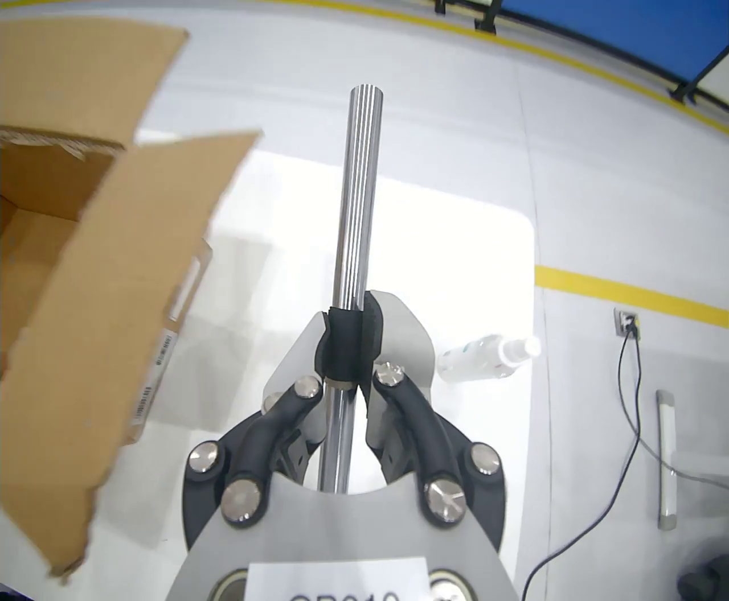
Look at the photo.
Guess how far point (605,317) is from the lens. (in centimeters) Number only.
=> 105.1
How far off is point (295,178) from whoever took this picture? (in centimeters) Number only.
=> 38.4
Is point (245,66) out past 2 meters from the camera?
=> no
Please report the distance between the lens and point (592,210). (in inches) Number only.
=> 48.2
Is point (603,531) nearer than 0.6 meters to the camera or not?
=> no
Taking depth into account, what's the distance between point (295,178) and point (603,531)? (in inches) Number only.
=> 51.7
